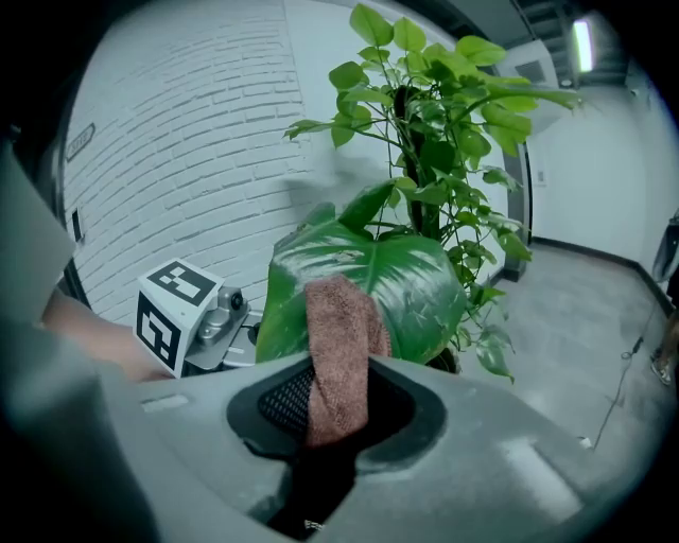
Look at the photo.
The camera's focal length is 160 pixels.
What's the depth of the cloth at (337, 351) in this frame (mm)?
88 millimeters, roughly.
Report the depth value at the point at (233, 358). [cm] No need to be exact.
11 centimeters from the camera.
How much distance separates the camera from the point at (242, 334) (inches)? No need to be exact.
The point at (242, 334) sits about 5 inches away.
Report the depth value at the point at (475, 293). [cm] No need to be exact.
Looks like 39 centimeters.
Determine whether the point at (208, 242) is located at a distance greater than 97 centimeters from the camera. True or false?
false
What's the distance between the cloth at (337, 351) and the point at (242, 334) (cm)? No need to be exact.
Approximately 11 centimeters.
